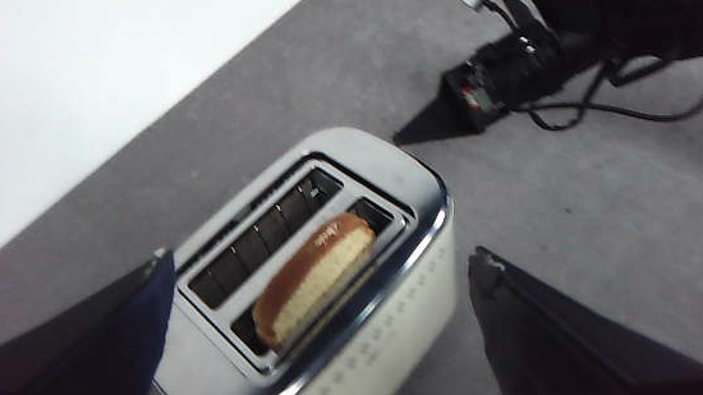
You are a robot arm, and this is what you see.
The distance from the gripper fingertips to the bread is what? (in centimeters)
25.1 centimetres

